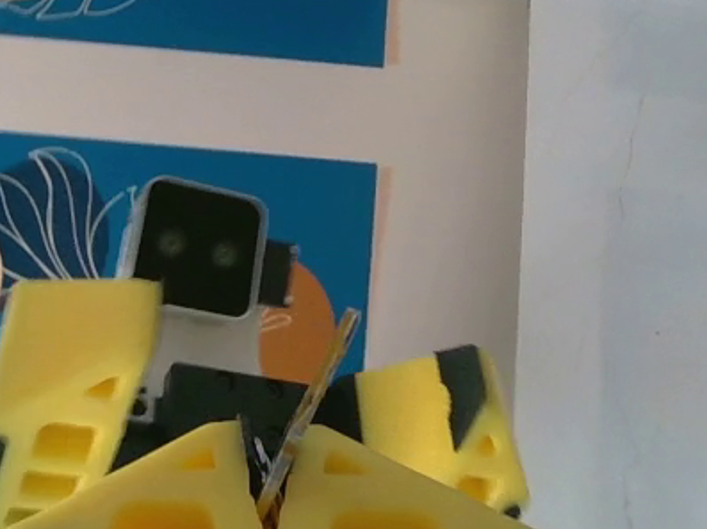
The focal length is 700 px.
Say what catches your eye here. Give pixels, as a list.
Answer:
- key (314, 396)

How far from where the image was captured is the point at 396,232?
0.753 m

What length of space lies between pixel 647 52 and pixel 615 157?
2.96 inches

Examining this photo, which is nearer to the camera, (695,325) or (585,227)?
(695,325)

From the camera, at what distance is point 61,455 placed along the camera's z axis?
0.434 ft

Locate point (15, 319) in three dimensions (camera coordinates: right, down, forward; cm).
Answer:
(-6.6, 1.1, 12.9)

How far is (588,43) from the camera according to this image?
577mm

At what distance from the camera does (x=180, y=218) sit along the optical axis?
0.225m

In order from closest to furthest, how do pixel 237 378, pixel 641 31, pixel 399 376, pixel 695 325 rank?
pixel 399 376
pixel 237 378
pixel 695 325
pixel 641 31

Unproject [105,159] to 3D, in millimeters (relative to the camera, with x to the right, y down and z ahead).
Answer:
(-265, -112, 717)

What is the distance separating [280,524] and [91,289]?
3.05 inches

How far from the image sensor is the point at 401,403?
0.598 feet

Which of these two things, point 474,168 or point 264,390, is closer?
point 264,390

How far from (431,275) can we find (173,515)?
0.689 m

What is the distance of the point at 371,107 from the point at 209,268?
56.6 cm

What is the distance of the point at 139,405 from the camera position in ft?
0.674

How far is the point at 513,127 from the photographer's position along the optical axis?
0.779 meters

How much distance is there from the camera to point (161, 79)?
2.397 ft
